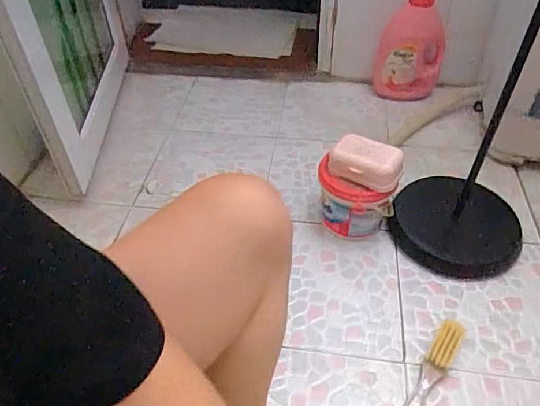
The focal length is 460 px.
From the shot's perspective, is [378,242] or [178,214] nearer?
[178,214]

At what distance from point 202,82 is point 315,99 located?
341mm

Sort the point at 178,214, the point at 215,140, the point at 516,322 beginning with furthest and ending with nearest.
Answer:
the point at 215,140
the point at 516,322
the point at 178,214

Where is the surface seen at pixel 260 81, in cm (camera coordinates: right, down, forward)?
(-3.0, -35.9, 135.8)

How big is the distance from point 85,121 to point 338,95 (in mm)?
679

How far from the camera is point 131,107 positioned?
49.88 inches

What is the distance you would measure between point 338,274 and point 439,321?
20.0cm

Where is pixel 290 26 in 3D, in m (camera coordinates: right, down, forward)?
(0.066, -0.582, 1.508)

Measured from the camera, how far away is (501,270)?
35.64 inches

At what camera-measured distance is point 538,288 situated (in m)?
0.88

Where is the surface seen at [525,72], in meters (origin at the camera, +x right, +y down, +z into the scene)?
(0.485, -0.249, 0.880)

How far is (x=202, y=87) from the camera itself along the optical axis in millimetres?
1349

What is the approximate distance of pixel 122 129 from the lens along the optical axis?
3.939ft

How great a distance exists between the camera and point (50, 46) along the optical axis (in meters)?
0.90

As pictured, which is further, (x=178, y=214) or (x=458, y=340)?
(x=458, y=340)

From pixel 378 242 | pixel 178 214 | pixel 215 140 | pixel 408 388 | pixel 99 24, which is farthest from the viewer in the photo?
pixel 215 140

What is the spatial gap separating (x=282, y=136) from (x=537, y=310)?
691mm

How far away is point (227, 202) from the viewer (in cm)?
38.9

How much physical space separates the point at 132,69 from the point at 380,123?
784 millimetres

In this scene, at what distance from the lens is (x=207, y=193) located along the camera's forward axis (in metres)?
0.40

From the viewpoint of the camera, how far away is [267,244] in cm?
40.1

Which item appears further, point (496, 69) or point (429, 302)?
point (496, 69)

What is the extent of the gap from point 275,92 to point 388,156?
0.58 metres
